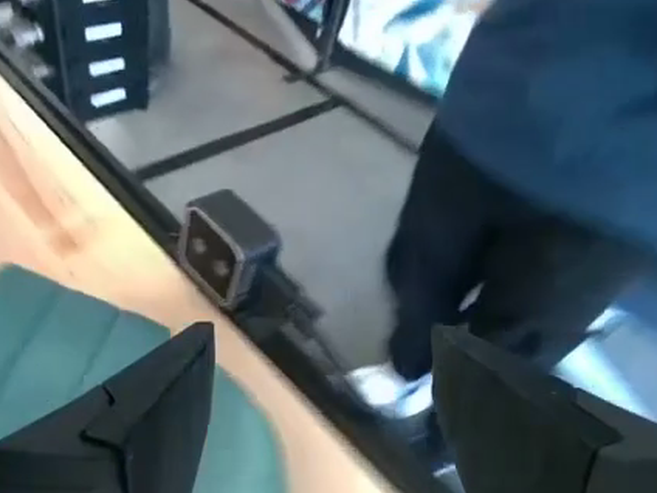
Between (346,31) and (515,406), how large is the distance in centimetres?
237.1

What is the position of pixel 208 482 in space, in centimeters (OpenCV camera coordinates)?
(-4.5, 8.9, 18.3)

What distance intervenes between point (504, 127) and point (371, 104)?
1.603m

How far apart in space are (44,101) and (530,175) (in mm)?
500

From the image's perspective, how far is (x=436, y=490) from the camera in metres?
0.229

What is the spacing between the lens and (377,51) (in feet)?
7.160

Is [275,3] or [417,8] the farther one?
[275,3]

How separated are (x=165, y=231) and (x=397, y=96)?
205.1 centimetres

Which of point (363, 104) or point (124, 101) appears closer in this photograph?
point (124, 101)

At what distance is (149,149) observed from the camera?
5.312ft

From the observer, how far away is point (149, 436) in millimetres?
63

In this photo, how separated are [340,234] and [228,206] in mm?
1287

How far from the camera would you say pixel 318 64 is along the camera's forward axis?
90.18 inches

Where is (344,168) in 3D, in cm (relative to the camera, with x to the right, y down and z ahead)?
(5.2, -27.4, 178.2)

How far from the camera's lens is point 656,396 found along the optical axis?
1.287 meters

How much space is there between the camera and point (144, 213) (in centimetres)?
30.6

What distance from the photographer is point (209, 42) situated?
2230 mm

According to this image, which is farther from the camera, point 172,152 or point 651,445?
point 172,152

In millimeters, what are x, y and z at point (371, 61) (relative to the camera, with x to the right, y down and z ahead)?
(178, -800, 2213)

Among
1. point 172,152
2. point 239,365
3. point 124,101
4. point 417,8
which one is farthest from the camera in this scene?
point 417,8

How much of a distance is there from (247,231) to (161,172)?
4.638ft

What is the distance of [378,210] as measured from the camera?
1.655 m

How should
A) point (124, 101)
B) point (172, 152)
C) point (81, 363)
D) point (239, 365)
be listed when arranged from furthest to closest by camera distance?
point (172, 152), point (124, 101), point (239, 365), point (81, 363)
